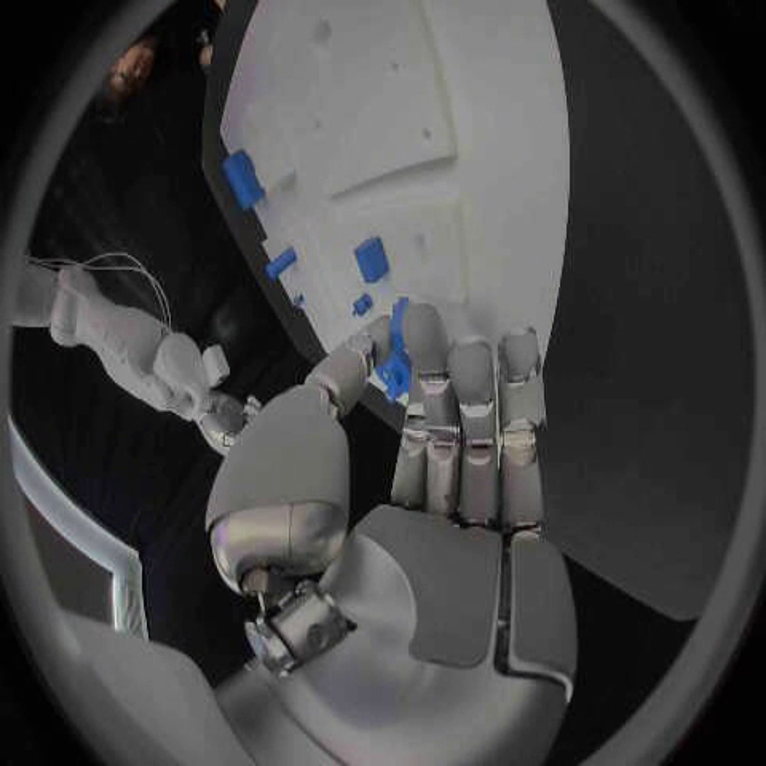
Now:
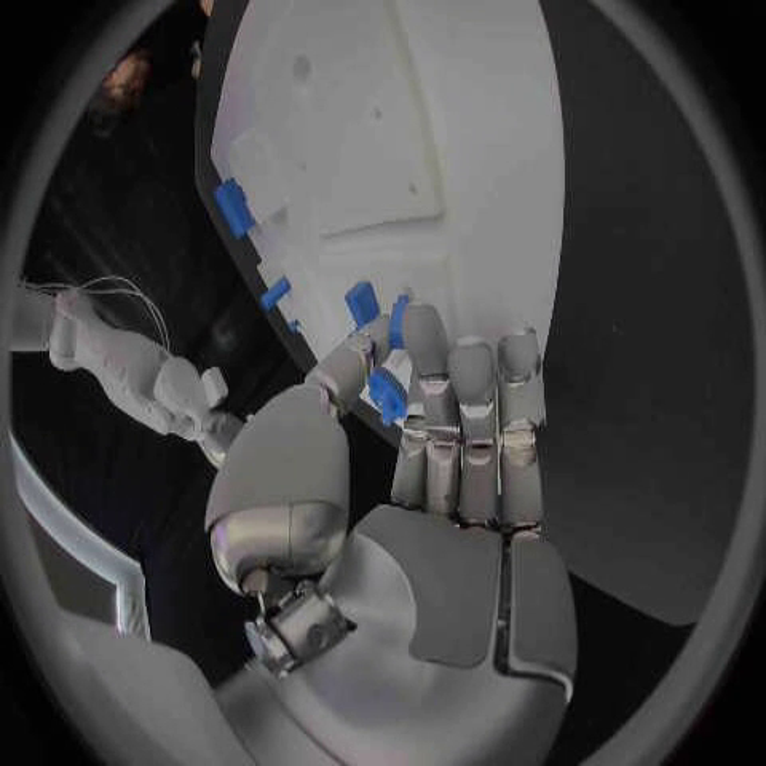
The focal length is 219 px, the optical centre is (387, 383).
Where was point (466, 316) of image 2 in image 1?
[478, 269]
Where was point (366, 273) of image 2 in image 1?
[375, 228]
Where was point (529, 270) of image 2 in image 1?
[542, 215]
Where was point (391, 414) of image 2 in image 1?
[397, 388]
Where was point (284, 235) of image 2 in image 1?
[291, 202]
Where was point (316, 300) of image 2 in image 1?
[321, 270]
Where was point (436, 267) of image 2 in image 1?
[448, 213]
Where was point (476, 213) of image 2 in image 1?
[489, 158]
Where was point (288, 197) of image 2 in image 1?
[297, 160]
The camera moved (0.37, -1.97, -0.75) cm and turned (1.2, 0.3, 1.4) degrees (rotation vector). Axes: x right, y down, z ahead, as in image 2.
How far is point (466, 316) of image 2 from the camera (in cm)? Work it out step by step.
Same point in image 1: (478, 269)
Lens distortion: too large to triangulate
Depth ≈ 11.9 cm
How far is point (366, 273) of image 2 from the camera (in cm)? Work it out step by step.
Same point in image 1: (375, 228)
Lens distortion: too large to triangulate
Depth ≈ 13.9 cm
